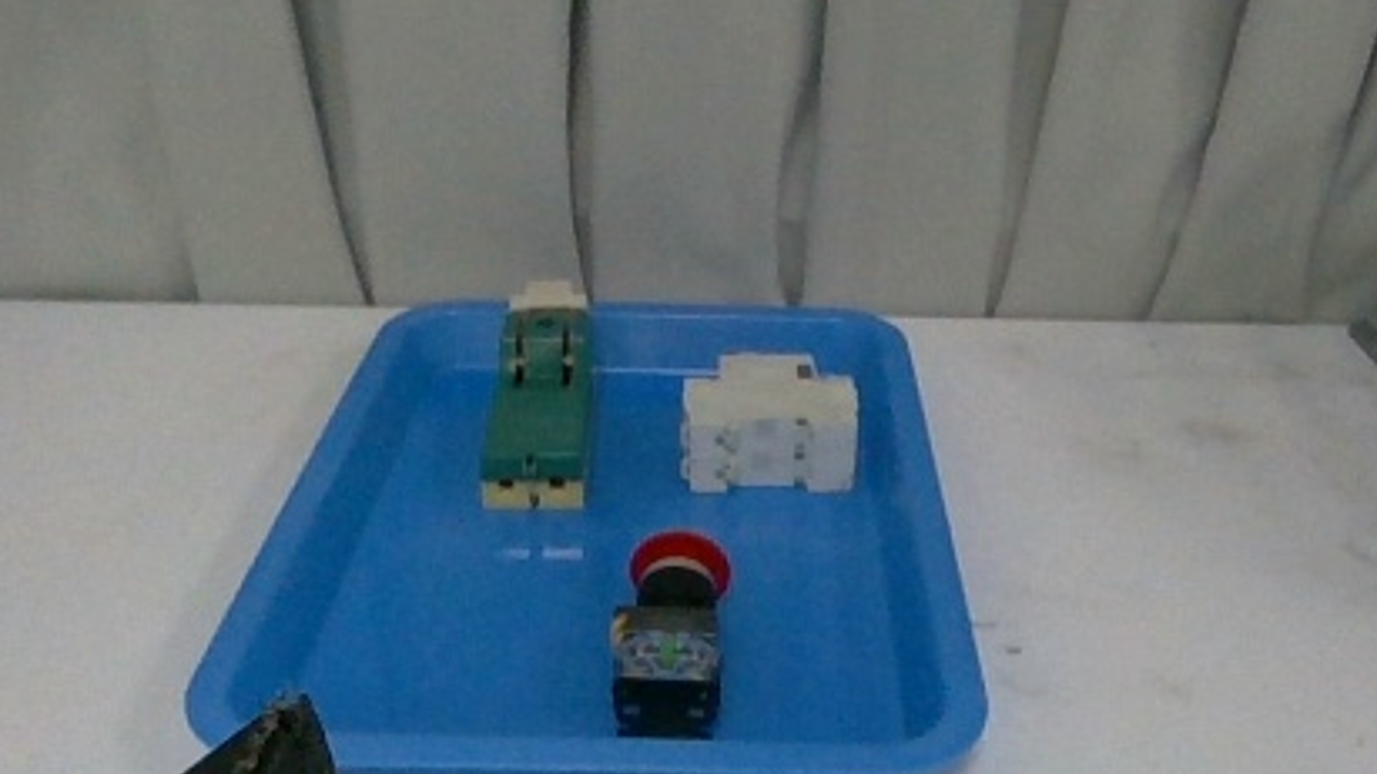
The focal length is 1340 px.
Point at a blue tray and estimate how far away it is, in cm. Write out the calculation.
Location: (397, 638)
Edge pixels: (274, 532), (953, 551)
Span in pixels = sqrt((953 - 274)**2 + (551 - 532)**2) = 679 px
True span ~ 25.9 cm
Depth = focal length * true span / span in pixels = 1340 * 25.9 / 679 = 51.1 cm
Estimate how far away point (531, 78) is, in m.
0.657
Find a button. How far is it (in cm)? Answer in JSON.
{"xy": [668, 638], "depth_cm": 45.6}
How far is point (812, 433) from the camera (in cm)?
59.7
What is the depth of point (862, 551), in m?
0.566
